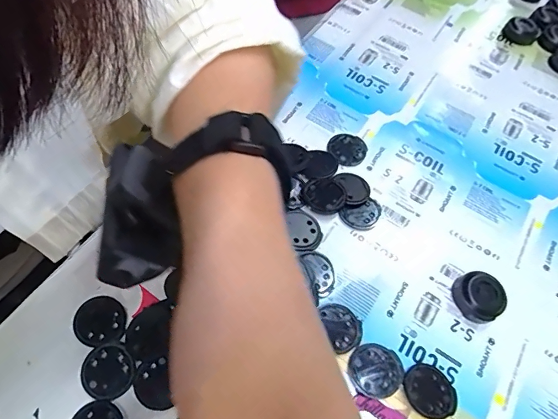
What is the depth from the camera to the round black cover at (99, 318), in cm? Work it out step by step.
Edge pixels: (72, 321), (127, 321)
Actual size across the line of sight ≈ 3.2 cm
Size in pixels = 127 - 72 = 55 px
Focal length ≈ 430 px
Distance = focal length × actual size / size in pixels = 430 × 3.2 / 55 = 25.0 cm
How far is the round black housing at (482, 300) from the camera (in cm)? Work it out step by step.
Edge pixels: (451, 297), (506, 297)
Actual size across the line of sight ≈ 3.5 cm
Size in pixels = 506 - 451 = 55 px
Distance = focal length × actual size / size in pixels = 430 × 3.5 / 55 = 27.4 cm
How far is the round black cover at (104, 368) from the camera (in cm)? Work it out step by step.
Edge pixels: (108, 343), (108, 400)
Actual size across the line of sight ≈ 3.2 cm
Size in pixels = 400 - 343 = 57 px
Distance = focal length × actual size / size in pixels = 430 × 3.2 / 57 = 24.1 cm
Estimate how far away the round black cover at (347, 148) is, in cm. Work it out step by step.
Edge pixels: (326, 150), (367, 150)
Actual size across the line of sight ≈ 3.2 cm
Size in pixels = 367 - 326 = 41 px
Distance = focal length × actual size / size in pixels = 430 × 3.2 / 41 = 33.6 cm
